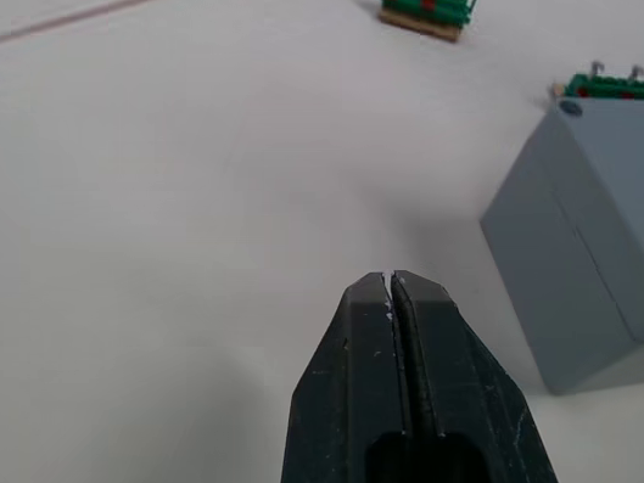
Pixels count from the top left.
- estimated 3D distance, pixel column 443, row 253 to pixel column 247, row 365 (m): 0.086
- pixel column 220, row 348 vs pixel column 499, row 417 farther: pixel column 220, row 348
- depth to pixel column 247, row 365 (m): 0.149
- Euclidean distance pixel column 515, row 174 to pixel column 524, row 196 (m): 0.009
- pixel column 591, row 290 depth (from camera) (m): 0.132
